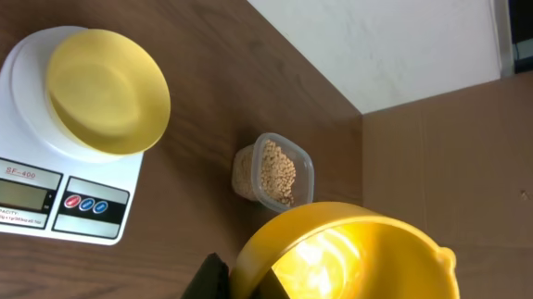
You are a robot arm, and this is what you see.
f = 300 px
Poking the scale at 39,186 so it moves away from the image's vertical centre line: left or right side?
right

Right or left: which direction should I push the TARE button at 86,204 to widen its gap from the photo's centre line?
left

